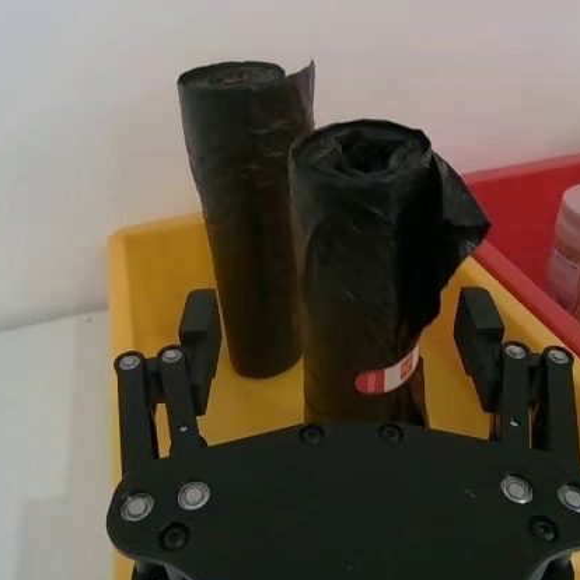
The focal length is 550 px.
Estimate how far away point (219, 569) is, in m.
0.094
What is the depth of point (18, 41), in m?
0.278
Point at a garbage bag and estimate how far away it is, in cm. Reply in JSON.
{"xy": [355, 244], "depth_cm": 15.3}
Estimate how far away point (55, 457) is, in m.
0.283
